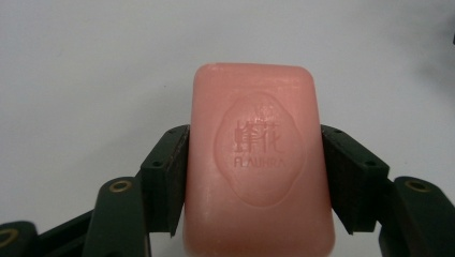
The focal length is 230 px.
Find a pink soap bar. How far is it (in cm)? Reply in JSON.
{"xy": [258, 210], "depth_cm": 7.5}
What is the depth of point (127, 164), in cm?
14.0
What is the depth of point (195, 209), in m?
0.08
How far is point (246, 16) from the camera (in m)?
0.20
